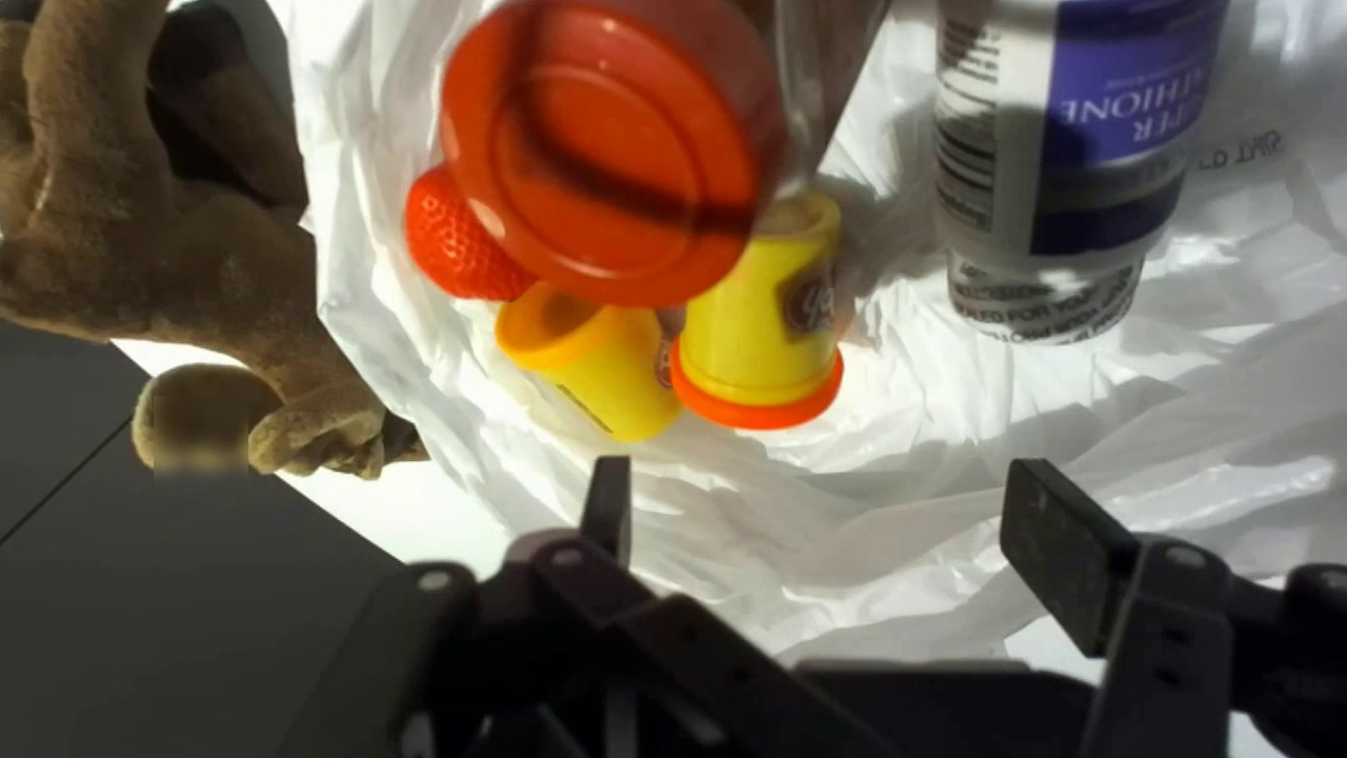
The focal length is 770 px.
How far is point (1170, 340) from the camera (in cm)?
20.4
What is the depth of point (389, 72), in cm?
19.3
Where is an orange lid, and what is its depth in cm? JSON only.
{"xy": [615, 119], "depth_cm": 9.1}
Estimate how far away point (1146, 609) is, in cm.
9.8
